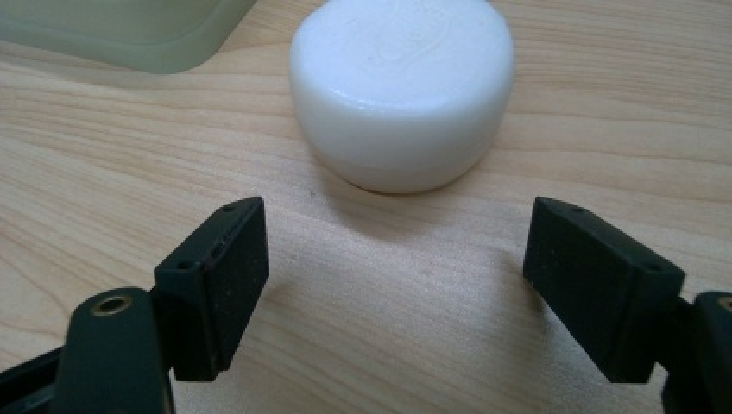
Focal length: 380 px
The pale green slatted soap dish located at column 121, row 28 lies at a distance from the round white soap bar located at column 401, row 88 of about 11 cm.
Of the round white soap bar located at column 401, row 88 and the pale green slatted soap dish located at column 121, row 28, the one farther from the camera is the pale green slatted soap dish.
A straight line from point column 107, row 45 to point column 599, row 333 would be 19 cm long.
The distance of point column 686, row 311 from point column 582, row 368 is about 4 cm.
The real-world distance between point column 75, row 88 and point column 380, row 383 is approximately 16 cm.
Looking through the camera, point column 686, row 311 is about 6 cm away.
